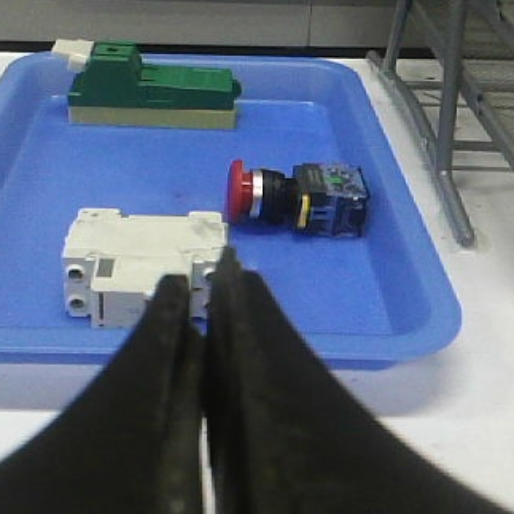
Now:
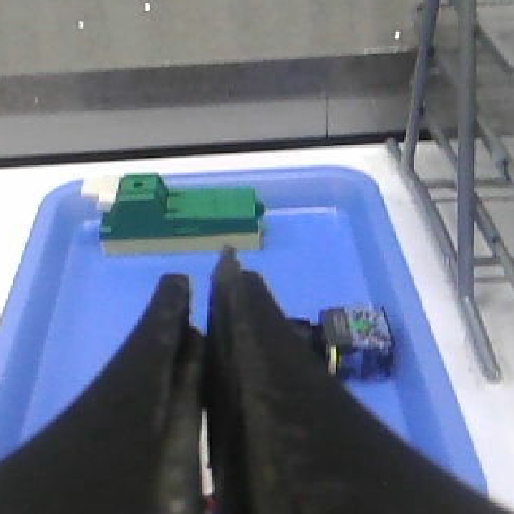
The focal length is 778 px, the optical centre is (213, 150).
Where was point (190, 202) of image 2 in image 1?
[165, 75]
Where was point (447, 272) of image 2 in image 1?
[426, 158]
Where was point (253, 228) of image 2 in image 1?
[228, 105]
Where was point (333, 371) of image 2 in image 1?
[304, 225]
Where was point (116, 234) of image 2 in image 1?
[85, 100]
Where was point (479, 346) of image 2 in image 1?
[455, 215]
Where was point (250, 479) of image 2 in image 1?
on the gripper
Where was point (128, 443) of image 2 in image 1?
on the gripper
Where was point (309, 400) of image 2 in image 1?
on the gripper
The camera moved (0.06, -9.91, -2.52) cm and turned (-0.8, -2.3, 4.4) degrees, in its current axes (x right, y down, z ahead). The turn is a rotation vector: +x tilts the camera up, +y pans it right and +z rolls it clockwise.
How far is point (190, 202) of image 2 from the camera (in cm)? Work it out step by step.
In image 1: (165, 75)
Lens distortion: small
With the camera's turn undone = (165, 75) rotated by (0.8, 2.3, -4.4) degrees = (190, 67)
Parallax in y = 67 − 202 = -135 px
Pixels from centre = 67 − 150 = -83 px
Depth = (focal length × move down − pixels from centre × move ahead) / parallax = (778 × (-9.91) − (-83) × (-2.52)) / (-135) = (-7709.98 − 209.16) / (-135) = -7919.14 / (-135) = 58.7 cm
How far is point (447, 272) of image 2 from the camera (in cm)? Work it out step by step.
In image 1: (426, 158)
Lens distortion: small
With the camera's turn undone = (426, 158) rotated by (0.8, 2.3, -4.4) degrees = (460, 129)
Parallax in y = 129 − 272 = -143 px
Pixels from centre = 129 − 150 = -21 px
Depth = (focal length × move down − pixels from centre × move ahead) / parallax = (778 × (-9.91) − (-21) × (-2.52)) / (-143) = (-7709.98 − 52.92) / (-143) = -7762.9 / (-143) = 54.3 cm
